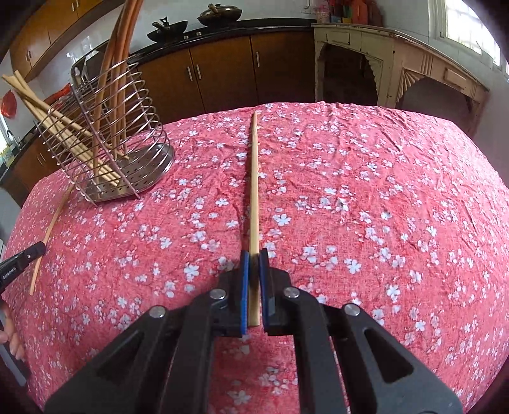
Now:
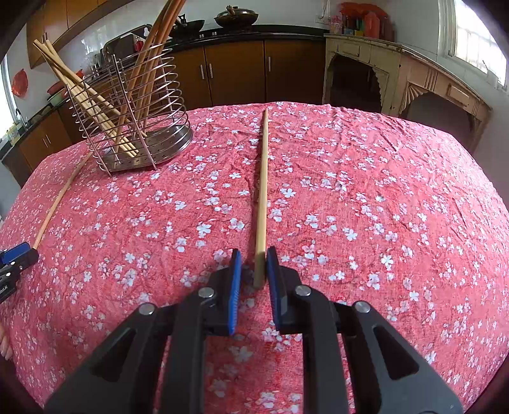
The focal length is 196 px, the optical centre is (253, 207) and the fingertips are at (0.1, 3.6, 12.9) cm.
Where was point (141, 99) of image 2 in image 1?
[114, 125]
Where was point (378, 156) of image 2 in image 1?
[381, 160]
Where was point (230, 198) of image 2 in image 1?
[217, 232]
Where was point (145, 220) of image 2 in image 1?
[132, 261]
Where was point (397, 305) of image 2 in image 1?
[402, 338]
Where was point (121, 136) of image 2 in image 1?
[98, 167]
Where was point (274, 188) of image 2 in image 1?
[266, 215]
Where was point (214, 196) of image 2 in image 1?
[200, 229]
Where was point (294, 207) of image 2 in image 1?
[289, 237]
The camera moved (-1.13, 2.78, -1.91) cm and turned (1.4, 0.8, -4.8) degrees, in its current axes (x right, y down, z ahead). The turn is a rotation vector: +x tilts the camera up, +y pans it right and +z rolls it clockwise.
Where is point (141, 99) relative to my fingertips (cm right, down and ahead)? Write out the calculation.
Match in image 1: (114, 125)
Lens distortion: too large to triangulate
Estimated depth ≈ 16.5 cm
Right of the camera ≈ -12.3 cm
Down from the camera ≈ -11.9 cm
From the fingertips = (right, down, depth) - fingertips = (-12.3, -11.9, 16.5) - (0.1, 3.6, 12.9) = (-12.4, -15.5, 3.6) cm
Between the fingers? no
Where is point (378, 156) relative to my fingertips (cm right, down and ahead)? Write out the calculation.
Match in image 1: (381, 160)
Lens distortion: too large to triangulate
Estimated depth ≈ 20.3 cm
Right of the camera ≈ 15.5 cm
Down from the camera ≈ -6.4 cm
From the fingertips = (right, down, depth) - fingertips = (15.5, -6.4, 20.3) - (0.1, 3.6, 12.9) = (15.4, -10.0, 7.4) cm
Between the fingers? no
